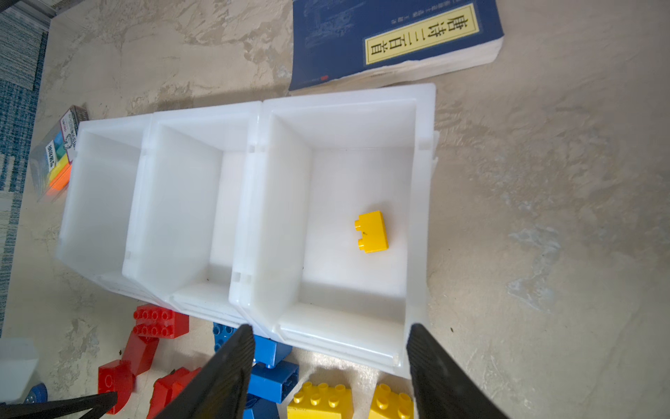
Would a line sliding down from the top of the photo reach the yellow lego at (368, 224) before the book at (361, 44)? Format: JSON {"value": "no"}
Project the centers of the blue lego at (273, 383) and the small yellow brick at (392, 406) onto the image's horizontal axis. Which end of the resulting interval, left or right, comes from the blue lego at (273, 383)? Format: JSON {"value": "left"}
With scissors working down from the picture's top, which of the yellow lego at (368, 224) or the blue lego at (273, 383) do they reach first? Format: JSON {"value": "the yellow lego"}
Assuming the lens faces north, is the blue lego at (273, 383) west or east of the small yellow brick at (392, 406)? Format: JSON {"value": "west"}
